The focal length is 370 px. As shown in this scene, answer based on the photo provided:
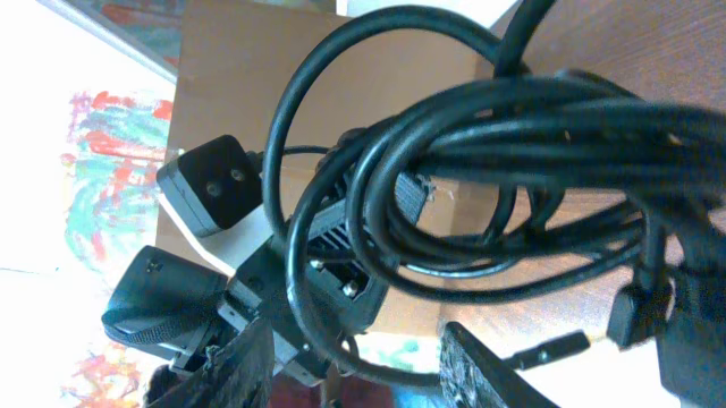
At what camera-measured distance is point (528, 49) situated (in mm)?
686

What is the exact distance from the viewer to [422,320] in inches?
38.35

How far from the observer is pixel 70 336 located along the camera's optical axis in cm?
236.5

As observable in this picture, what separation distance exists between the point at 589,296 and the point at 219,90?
89.1 centimetres

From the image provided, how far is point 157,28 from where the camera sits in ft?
7.326

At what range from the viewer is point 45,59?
6.850ft

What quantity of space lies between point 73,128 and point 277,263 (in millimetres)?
2803

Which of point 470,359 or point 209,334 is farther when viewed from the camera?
point 209,334

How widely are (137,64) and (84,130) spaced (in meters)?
0.853

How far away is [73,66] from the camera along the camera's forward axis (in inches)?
82.83

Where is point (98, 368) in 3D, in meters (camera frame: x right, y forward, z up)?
(-1.710, 2.384, -1.080)

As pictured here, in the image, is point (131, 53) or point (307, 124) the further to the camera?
point (131, 53)

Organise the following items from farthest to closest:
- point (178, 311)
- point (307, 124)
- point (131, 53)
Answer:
point (131, 53) → point (307, 124) → point (178, 311)

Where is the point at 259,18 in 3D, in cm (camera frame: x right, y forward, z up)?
(-25.3, 92.2, 46.7)

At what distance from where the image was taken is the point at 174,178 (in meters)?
0.179

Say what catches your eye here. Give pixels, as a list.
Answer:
- cords (512, 125)
- yellowish-tipped plug (555, 347)

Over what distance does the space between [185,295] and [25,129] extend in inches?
114.48

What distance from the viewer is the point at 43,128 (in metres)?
2.287
